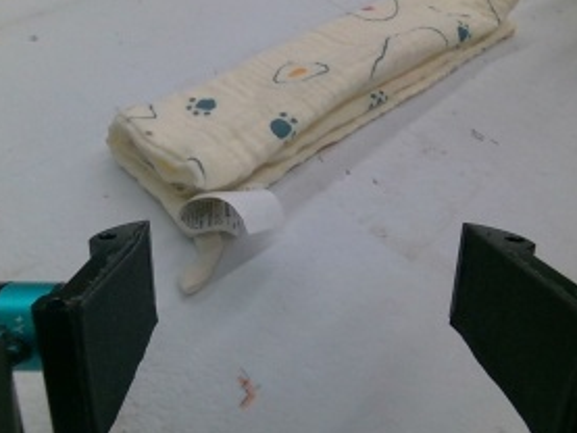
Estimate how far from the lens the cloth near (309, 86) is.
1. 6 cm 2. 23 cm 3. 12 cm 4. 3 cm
2
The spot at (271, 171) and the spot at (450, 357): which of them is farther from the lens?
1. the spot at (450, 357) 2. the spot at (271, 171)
2
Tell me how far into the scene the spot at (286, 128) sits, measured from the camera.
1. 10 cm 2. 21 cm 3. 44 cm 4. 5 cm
2
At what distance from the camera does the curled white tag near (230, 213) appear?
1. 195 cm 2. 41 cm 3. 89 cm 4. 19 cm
4
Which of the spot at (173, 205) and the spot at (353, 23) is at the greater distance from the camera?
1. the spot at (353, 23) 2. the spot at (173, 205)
1
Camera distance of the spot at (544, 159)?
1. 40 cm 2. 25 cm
2
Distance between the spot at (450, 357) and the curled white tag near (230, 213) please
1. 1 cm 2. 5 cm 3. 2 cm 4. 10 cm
4
